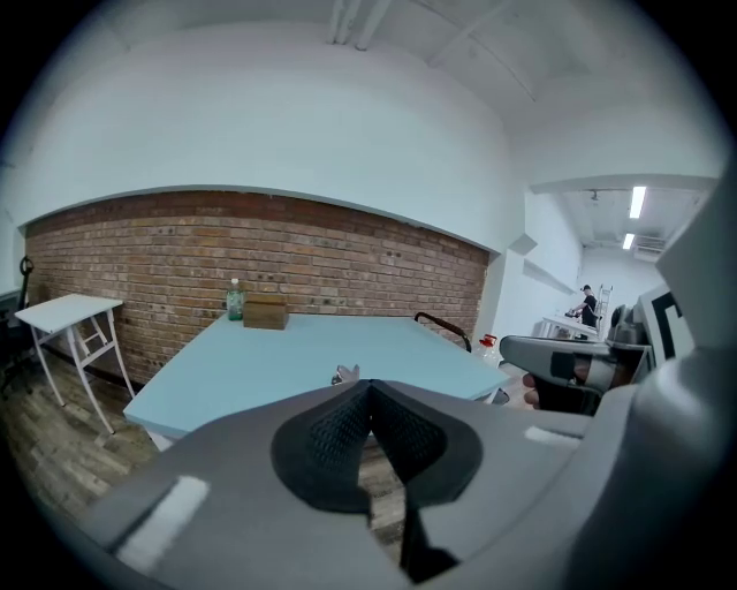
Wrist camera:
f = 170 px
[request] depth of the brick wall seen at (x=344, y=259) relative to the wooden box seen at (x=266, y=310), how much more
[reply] 335 mm.
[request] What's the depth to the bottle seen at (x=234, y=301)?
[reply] 693 mm.
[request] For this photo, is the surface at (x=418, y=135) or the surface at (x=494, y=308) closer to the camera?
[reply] The surface at (x=418, y=135).
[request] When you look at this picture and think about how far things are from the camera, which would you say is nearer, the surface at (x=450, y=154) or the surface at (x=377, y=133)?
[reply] The surface at (x=377, y=133).
